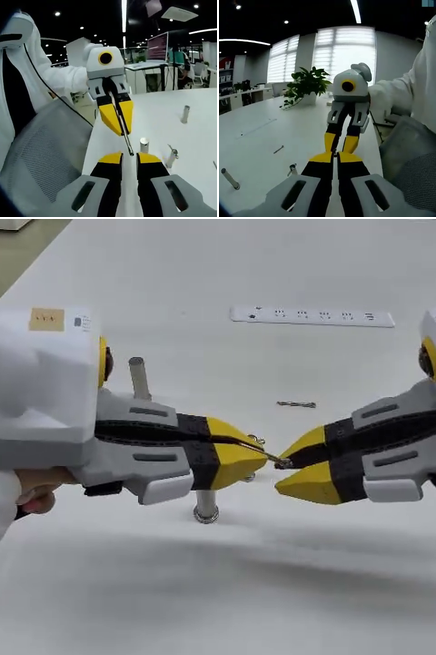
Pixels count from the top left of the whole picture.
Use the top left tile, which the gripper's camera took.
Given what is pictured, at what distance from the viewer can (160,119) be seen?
0.316 meters

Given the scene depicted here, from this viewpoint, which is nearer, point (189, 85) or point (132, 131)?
point (132, 131)

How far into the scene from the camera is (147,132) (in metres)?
0.281

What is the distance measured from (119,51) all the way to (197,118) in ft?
1.214

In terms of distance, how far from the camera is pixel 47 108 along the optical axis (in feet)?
0.832

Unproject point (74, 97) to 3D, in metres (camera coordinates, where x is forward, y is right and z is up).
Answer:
(3.070, -1.145, 0.369)

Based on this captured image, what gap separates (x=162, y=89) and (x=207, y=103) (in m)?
0.511

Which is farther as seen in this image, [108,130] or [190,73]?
[190,73]

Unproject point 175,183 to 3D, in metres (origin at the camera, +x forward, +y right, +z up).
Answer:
(0.037, 0.042, -0.053)

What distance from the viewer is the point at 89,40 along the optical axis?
155.60 inches

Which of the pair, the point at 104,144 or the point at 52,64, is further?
the point at 52,64

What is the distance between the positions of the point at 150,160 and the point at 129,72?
82.50 inches

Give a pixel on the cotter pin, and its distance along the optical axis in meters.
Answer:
(124, 126), 0.121 meters

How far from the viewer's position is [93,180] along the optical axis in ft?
0.172

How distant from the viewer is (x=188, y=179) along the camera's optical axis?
0.345ft

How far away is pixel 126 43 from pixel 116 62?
18.416 ft

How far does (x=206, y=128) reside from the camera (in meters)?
0.192

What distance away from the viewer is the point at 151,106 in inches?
16.34
